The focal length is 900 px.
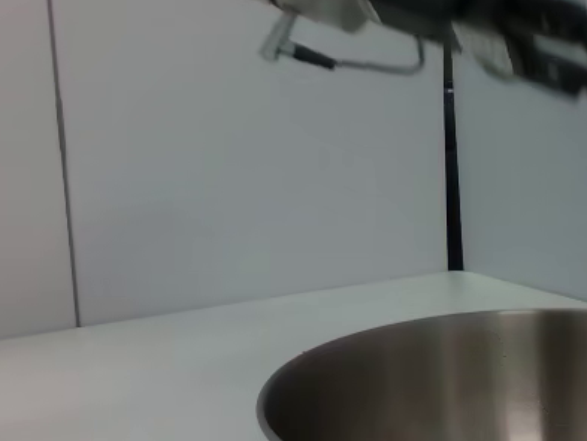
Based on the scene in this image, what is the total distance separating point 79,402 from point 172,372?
0.080 meters

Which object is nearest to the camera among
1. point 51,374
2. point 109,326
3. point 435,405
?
point 435,405

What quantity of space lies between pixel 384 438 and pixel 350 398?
0.024 metres

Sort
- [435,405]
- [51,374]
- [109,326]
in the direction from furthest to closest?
[109,326] → [51,374] → [435,405]

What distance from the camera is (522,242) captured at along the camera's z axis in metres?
0.914

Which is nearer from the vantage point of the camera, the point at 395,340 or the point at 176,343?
the point at 395,340

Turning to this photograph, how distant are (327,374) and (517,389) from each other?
0.316ft

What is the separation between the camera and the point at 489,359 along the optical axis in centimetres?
43.4

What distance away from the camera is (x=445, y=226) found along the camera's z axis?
3.317 feet

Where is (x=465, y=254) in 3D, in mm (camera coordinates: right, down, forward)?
(195, 39, 1017)

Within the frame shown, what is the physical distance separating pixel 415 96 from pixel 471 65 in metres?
0.069

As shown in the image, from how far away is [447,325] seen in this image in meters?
0.439

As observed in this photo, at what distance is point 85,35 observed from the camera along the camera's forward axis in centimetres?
83.6

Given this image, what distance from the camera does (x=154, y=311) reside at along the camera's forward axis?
2.939 ft

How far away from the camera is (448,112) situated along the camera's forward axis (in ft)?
3.252

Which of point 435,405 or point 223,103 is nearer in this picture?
point 435,405

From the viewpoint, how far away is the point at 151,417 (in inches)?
23.70

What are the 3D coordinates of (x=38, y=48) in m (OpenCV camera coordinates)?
(-0.223, -0.151, 0.822)

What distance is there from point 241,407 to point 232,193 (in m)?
0.336

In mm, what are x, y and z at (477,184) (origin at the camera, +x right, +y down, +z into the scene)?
(200, -39, 973)

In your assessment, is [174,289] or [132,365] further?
[174,289]

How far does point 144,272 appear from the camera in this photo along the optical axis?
886mm

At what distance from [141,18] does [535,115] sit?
15.14 inches
